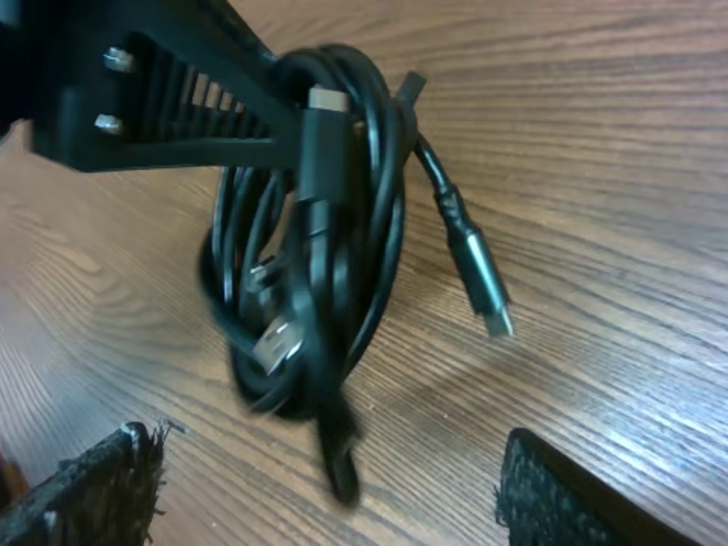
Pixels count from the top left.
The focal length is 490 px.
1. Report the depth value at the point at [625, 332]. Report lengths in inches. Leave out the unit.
8.6
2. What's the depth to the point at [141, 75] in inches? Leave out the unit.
5.6
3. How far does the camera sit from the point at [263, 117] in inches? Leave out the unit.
5.9
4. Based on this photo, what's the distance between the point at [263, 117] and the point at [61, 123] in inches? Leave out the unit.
2.3
